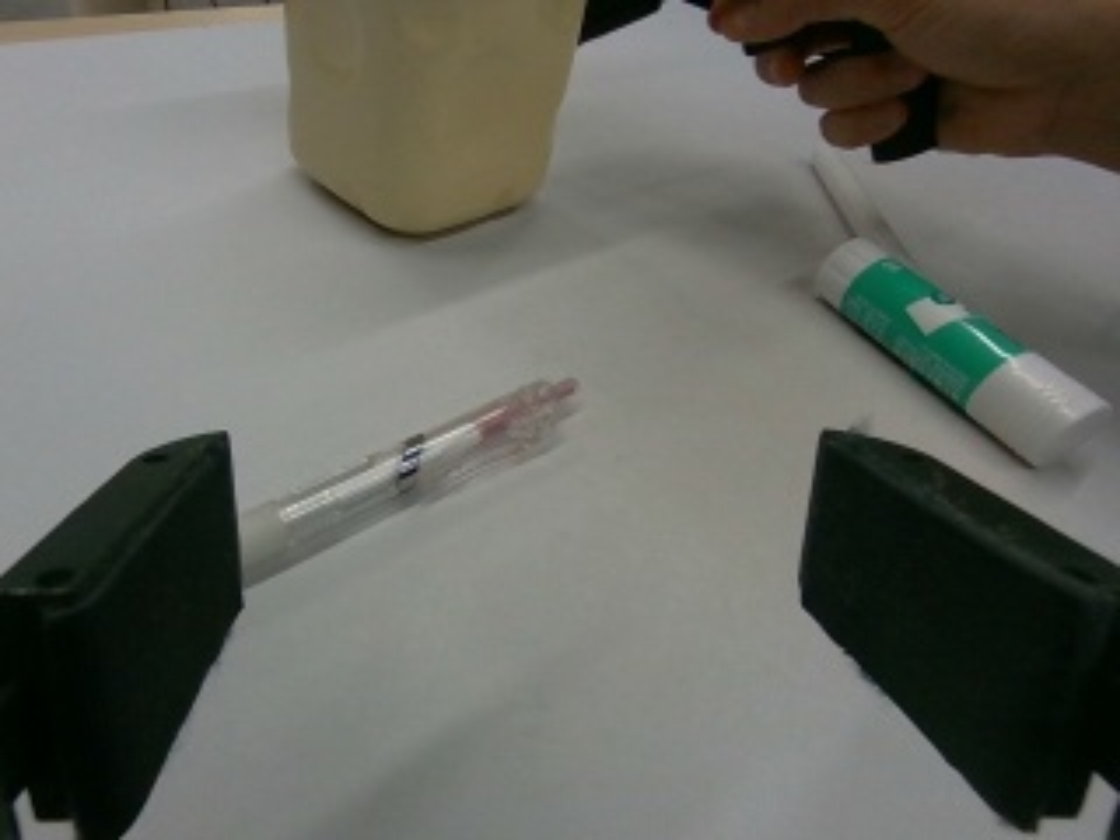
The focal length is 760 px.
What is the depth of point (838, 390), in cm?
25.0
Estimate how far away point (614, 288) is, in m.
0.28
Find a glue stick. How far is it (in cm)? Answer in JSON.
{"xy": [1041, 411], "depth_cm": 22.3}
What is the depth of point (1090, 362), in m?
0.29
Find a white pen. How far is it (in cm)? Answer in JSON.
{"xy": [495, 435], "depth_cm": 20.9}
